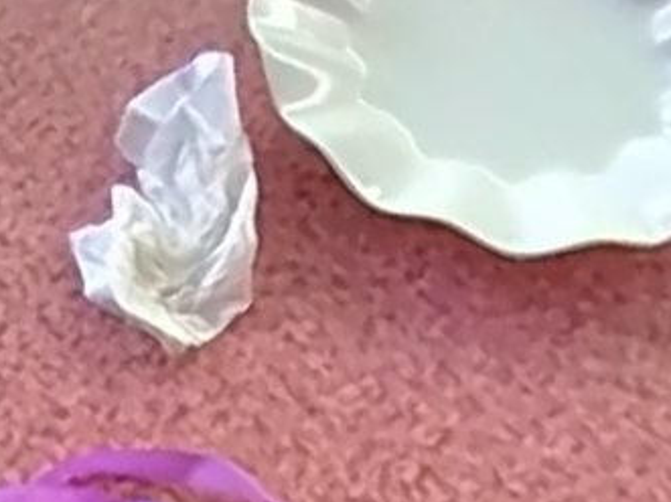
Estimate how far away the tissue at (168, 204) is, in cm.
47.7
